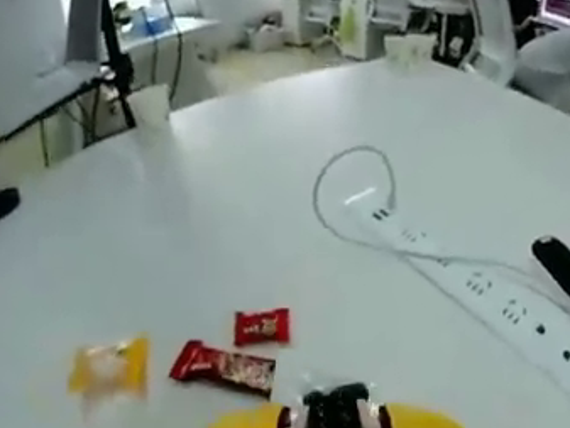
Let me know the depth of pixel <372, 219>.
14.3 inches.
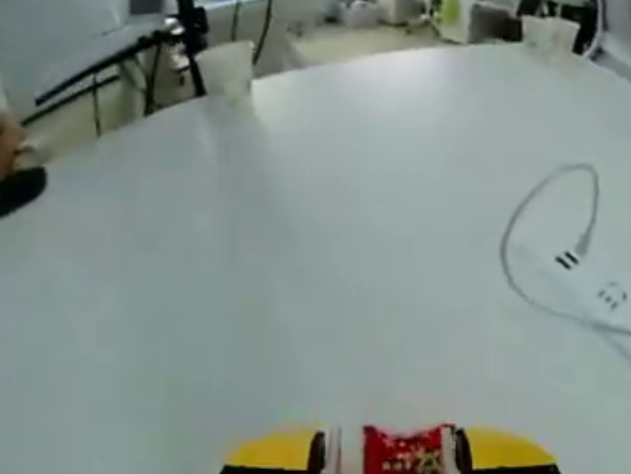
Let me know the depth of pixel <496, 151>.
13.4 inches.
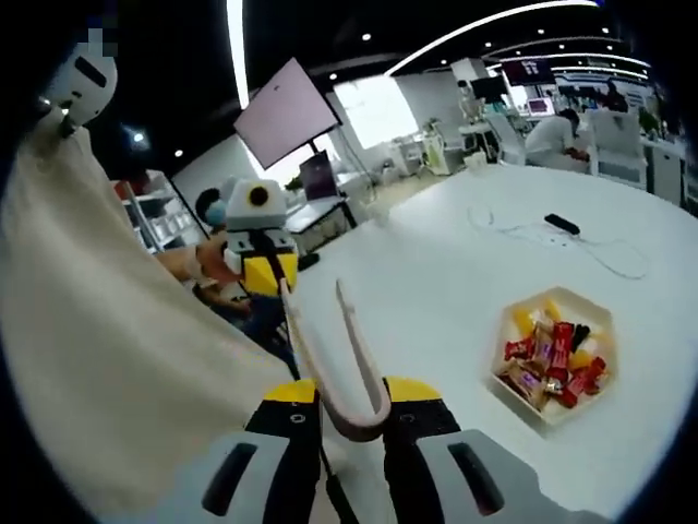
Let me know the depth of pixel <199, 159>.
135.5 inches.
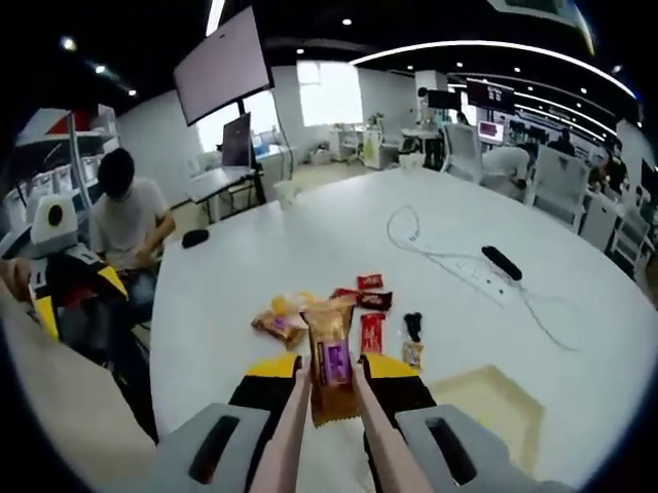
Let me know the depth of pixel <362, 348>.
10.4 inches.
